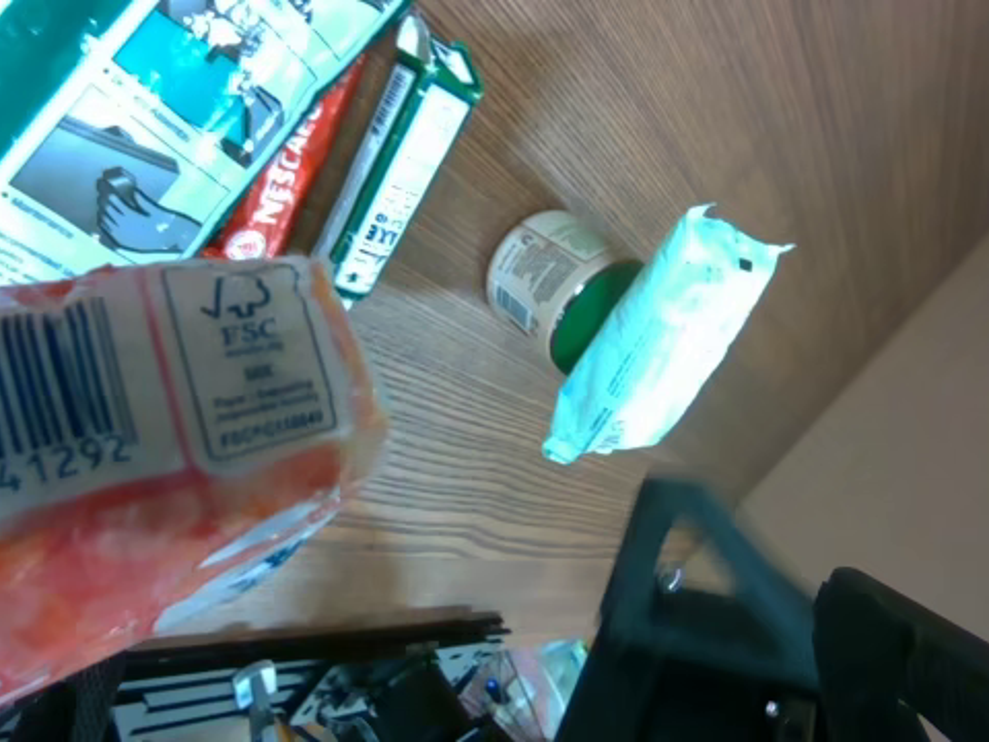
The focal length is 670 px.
(1) After mirroring the image left-to-right, would the red stick pack located at (297,167) sit to the right or left of the green-capped bottle located at (557,279)?
Solution: right
(2) Suppose I flip the picture like a mirror. Where does the red stick pack located at (297,167) land relative to the white pouch located at (668,328): left or right?
Solution: right
(3) If the wrist turned the camera toward the white pouch located at (668,328), would it be turning left or right?
Solution: right
